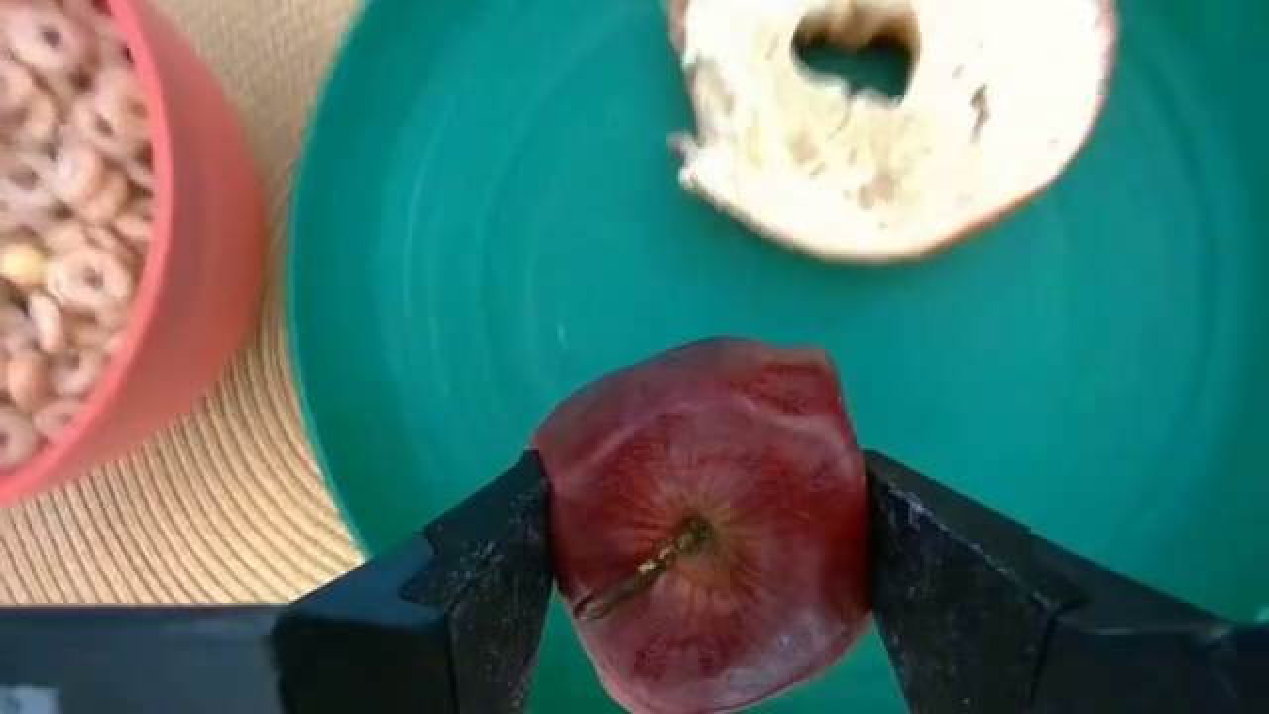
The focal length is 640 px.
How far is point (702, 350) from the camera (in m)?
0.103
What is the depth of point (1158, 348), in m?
0.174
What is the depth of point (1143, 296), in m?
0.175
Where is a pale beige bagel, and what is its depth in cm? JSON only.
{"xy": [895, 119], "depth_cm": 16.7}
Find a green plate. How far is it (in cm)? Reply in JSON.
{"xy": [476, 258], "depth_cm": 19.4}
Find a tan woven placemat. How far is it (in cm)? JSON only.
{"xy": [179, 536], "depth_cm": 21.2}
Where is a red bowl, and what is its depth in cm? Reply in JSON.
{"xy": [199, 219], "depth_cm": 14.8}
